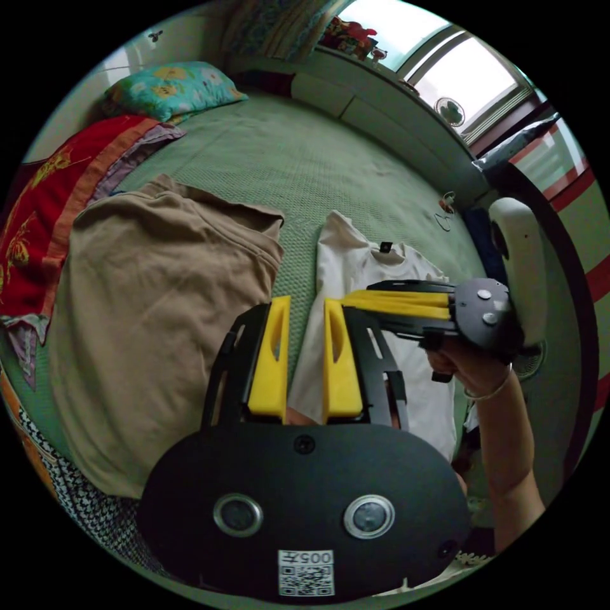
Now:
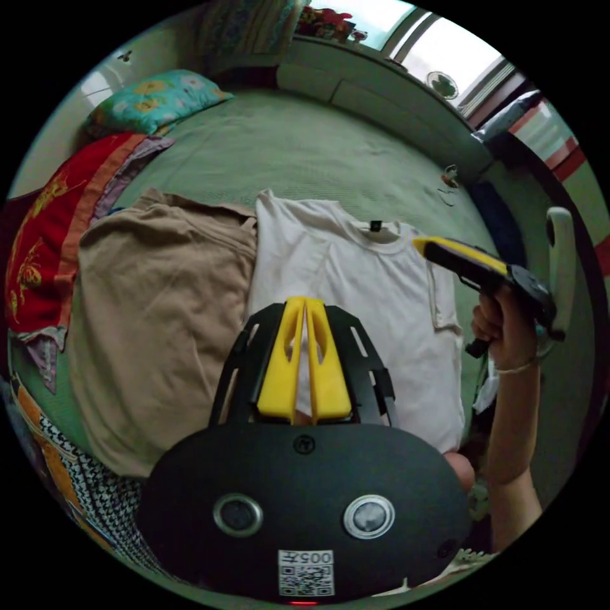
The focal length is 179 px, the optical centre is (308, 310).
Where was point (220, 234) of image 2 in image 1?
[239, 237]
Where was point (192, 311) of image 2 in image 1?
[201, 320]
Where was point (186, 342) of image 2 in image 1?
[193, 357]
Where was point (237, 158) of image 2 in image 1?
[251, 160]
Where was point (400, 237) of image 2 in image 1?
[405, 259]
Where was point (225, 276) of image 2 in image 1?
[242, 284]
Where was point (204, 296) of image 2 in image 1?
[217, 305]
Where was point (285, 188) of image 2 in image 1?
[299, 198]
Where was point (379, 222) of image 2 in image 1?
[389, 244]
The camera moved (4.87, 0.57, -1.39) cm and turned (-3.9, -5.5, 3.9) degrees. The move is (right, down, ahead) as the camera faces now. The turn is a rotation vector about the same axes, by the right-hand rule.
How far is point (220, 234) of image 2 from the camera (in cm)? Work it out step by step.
Same point in image 1: (239, 237)
Lens distortion: too large to triangulate
Depth by eye ≈ 21.6 cm
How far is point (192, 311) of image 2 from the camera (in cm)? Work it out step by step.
Same point in image 1: (201, 320)
Lens distortion: too large to triangulate
Depth by eye ≈ 19.7 cm
